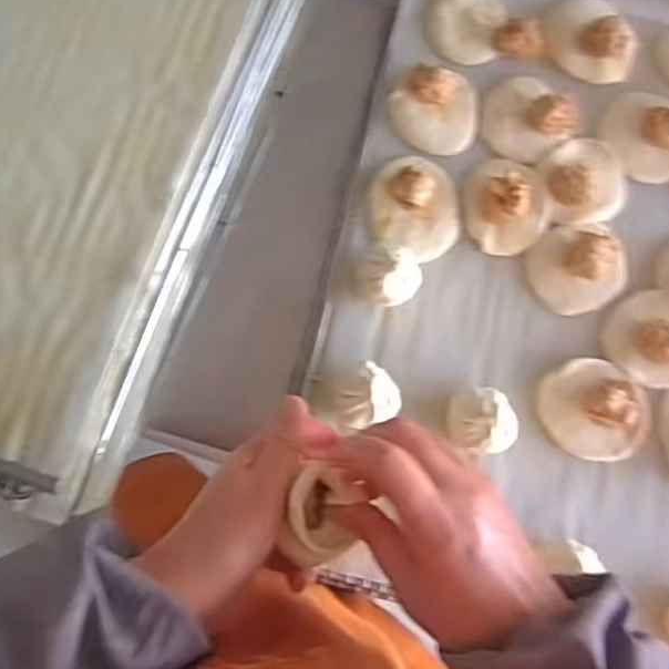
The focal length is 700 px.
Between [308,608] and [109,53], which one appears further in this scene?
[109,53]

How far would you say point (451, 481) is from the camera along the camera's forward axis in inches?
14.53

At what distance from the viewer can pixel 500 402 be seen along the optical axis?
609 mm

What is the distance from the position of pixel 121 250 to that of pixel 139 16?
204 mm

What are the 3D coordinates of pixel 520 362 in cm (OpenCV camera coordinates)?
(16.5, 2.1, 66.0)

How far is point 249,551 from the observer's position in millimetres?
372

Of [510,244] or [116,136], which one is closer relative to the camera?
[116,136]

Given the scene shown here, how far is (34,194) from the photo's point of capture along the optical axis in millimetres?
516

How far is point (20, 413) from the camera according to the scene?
19.69 inches

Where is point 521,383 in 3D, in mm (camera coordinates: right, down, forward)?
(165, 39, 660)

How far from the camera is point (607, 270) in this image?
25.48 inches

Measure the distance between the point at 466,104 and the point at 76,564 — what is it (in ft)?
1.725

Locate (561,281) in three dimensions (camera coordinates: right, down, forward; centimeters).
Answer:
(20.4, -5.2, 65.7)

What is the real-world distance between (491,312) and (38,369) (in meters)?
0.391

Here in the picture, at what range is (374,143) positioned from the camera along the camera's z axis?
0.661 m

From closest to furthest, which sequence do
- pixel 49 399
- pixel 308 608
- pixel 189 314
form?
pixel 308 608 < pixel 49 399 < pixel 189 314

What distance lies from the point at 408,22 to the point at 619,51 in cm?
20.6

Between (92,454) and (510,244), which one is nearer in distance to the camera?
(92,454)

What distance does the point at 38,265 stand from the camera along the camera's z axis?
514 millimetres

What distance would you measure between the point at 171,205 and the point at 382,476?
0.289 metres

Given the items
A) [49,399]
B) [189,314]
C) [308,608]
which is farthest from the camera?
[189,314]

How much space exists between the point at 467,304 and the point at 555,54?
0.269 meters

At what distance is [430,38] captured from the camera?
669mm
